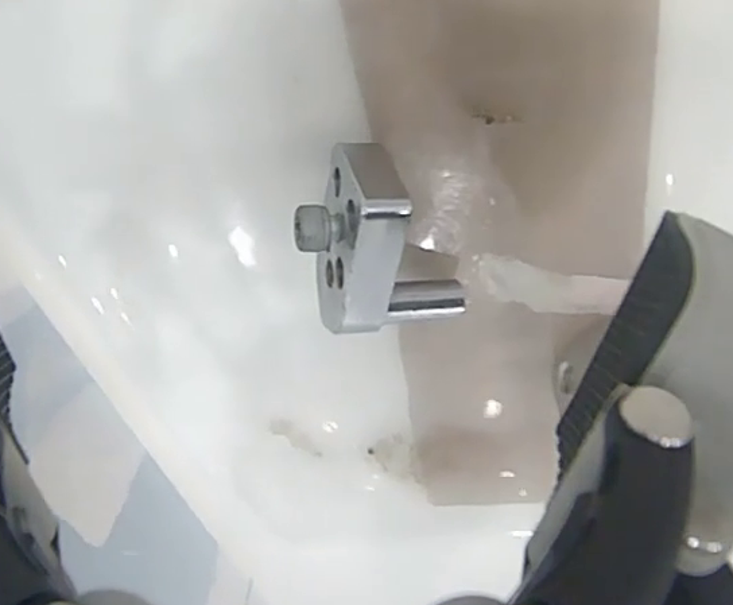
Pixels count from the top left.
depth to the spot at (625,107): 13 centimeters.
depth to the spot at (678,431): 8 centimeters.
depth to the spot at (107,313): 17 centimeters.
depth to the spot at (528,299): 17 centimeters.
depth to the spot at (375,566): 27 centimeters.
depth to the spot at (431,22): 12 centimeters.
